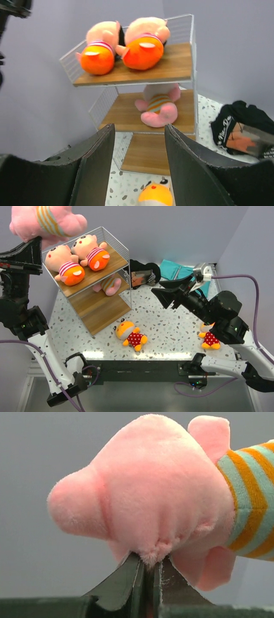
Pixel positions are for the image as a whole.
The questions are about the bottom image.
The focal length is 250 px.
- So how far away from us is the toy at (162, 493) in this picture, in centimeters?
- Estimated at 10.8 cm.
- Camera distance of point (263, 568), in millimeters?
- I'd estimate 996 mm.
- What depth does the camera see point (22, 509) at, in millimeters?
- Roughly 629 mm from the viewpoint.
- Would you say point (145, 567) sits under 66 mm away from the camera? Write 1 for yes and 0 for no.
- 0
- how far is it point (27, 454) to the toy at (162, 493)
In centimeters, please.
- Around 57.3 cm, point to point.
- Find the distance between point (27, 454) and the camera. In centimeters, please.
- The camera is 59.8 cm from point (27, 454).
